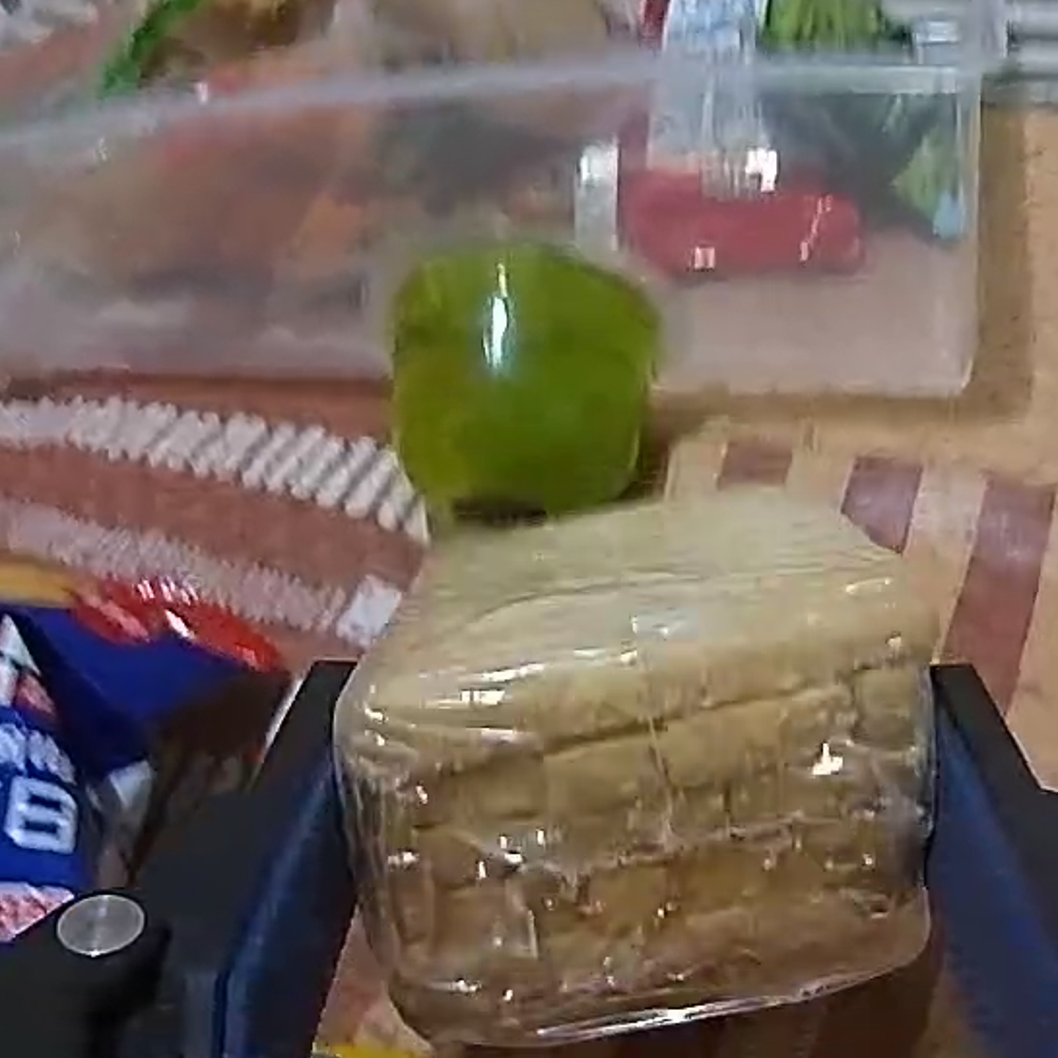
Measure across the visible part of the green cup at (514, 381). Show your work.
True size ~ 4.4 cm
Edge pixels: (391, 385), (657, 377)
Apparent size = sqrt((657 - 391)**2 + (385 - 377)**2) = 266 px
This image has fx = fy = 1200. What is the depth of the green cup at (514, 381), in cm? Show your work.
Distance from the camera = focal length * true size / apparent size = 1200 * 4.4 / 266 = 19.8 cm
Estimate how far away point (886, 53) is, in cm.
17.5
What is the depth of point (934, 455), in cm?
21.0
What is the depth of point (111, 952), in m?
0.071
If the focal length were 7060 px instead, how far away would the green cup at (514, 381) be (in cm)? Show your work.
Distance from the camera = focal length * true size / apparent size = 7060 * 4.4 / 266 = 116.8 cm
